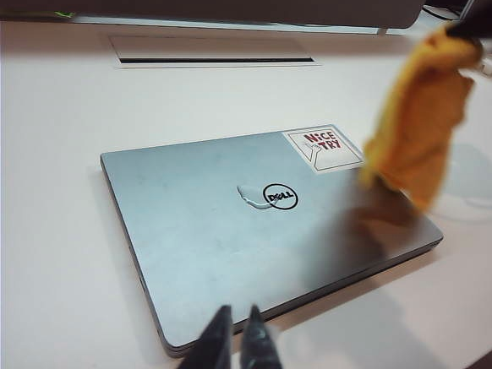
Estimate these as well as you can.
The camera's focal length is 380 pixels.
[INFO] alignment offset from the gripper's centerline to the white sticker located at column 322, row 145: 0.066 metres to the right, 0.147 metres down
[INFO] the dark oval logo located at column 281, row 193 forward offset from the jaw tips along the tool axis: 0.293 metres
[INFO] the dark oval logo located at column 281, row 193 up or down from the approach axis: down
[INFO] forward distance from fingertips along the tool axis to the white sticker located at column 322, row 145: 0.405 metres
